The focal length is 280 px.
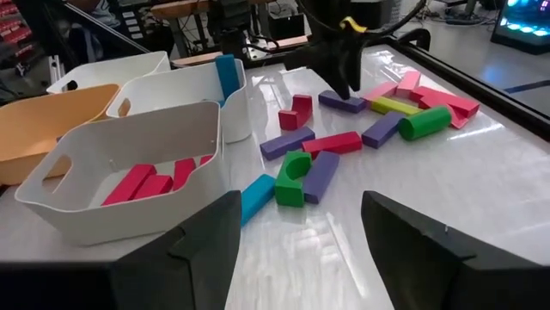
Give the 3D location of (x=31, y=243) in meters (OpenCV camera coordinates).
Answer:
(-0.280, 0.102, 0.318)

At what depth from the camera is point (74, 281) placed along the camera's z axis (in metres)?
0.036

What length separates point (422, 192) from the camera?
0.301 m

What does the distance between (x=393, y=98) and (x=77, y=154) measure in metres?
0.465

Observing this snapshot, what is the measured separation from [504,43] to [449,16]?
0.974 meters

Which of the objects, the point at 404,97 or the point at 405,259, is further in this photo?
the point at 404,97

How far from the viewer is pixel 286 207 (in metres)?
0.312

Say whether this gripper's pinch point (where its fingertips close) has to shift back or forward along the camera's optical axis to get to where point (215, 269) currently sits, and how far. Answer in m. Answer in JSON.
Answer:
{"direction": "back", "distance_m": 0.036}

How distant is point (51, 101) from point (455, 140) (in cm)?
62.2

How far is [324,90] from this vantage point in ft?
1.701

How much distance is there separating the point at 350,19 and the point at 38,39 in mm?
614

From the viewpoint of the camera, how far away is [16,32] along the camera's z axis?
4.323 metres

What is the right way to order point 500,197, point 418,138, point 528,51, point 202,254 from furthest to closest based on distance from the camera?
point 528,51 → point 418,138 → point 500,197 → point 202,254

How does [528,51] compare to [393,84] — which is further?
[528,51]

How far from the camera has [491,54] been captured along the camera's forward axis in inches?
96.65

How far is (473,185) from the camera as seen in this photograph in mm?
298

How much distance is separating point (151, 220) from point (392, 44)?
626mm

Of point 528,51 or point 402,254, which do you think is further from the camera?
point 528,51

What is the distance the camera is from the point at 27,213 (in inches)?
14.07

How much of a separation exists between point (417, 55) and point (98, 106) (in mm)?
610

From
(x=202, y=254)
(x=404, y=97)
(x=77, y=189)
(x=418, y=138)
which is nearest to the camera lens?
(x=202, y=254)

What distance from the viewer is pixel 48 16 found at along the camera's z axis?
1.783 ft

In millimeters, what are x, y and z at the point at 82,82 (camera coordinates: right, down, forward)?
(-390, -146, 563)

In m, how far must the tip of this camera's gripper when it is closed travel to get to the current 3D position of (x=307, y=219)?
0.194

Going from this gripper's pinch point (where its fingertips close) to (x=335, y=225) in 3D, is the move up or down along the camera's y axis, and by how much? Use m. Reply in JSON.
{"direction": "down", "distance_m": 0.053}

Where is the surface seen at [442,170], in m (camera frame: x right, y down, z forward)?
(0.193, 0.018, 0.323)

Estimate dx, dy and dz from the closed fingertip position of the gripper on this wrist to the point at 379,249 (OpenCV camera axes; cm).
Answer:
(2.3, 1.2, -1.8)
